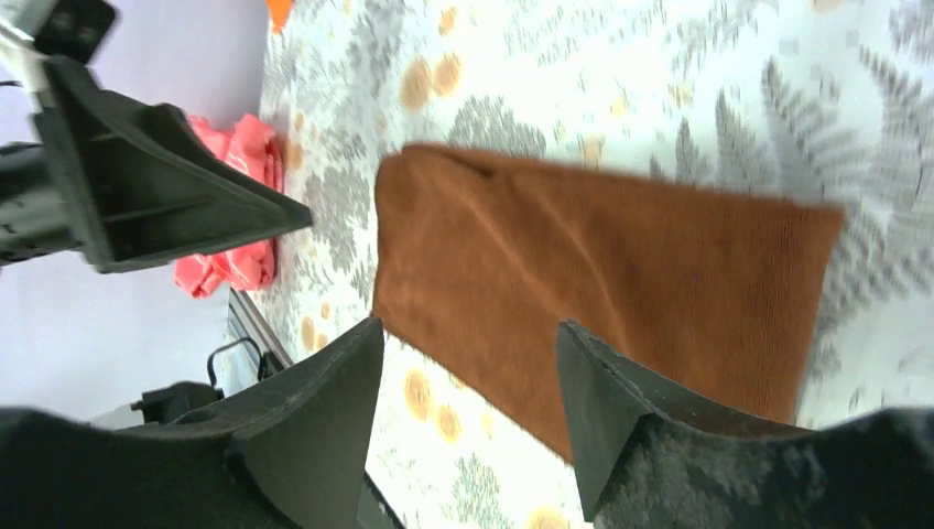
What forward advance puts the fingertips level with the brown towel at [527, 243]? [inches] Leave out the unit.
4.0
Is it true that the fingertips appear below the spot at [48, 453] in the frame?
no
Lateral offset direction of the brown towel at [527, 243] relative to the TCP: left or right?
right
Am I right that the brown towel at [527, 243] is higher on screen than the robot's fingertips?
yes
